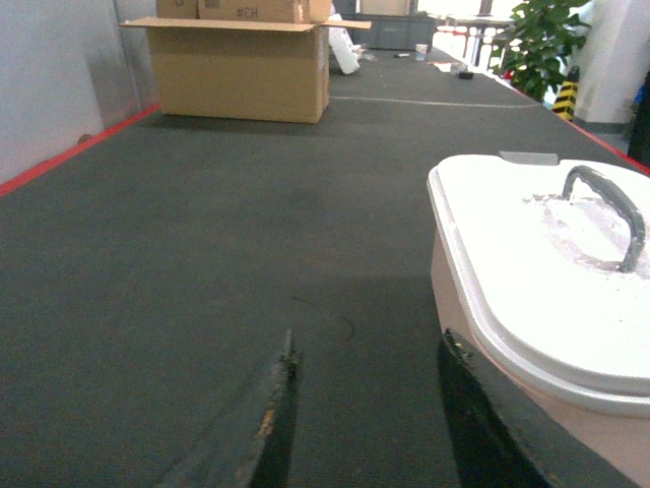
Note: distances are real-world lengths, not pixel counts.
<question>Distance between the spot at pixel (x=539, y=112) and the spot at pixel (x=258, y=258) please</question>
<answer>It comes to 1.21 m.</answer>
<question>Where along the depth axis is the spot at pixel (x=539, y=112), counting from the camera?</question>
<answer>The spot at pixel (x=539, y=112) sits about 1.35 m away.</answer>
<question>how far past the spot at pixel (x=176, y=366) is the spot at pixel (x=150, y=39), depth-wise</question>
<answer>It's 0.64 m deeper.</answer>
<question>Checking: how far is the spot at pixel (x=114, y=383) from my camera right now?</question>
<answer>0.38 m from the camera.</answer>
